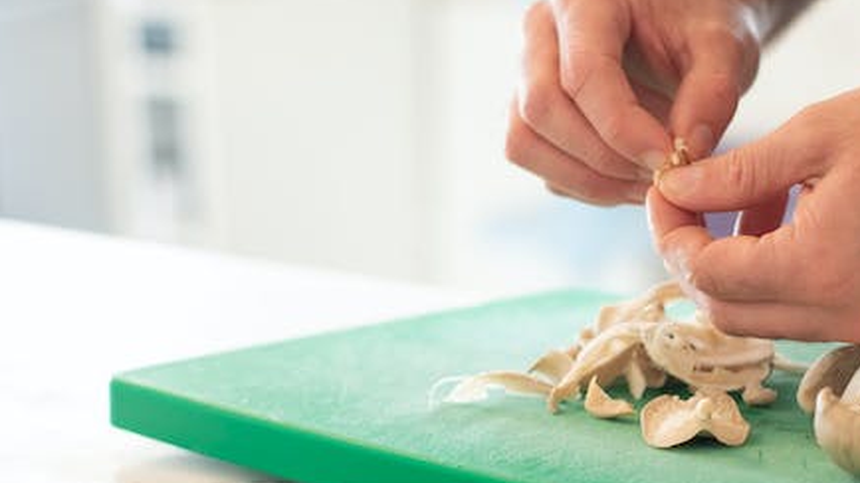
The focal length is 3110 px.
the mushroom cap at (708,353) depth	119 cm.
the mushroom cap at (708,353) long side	5 cm.
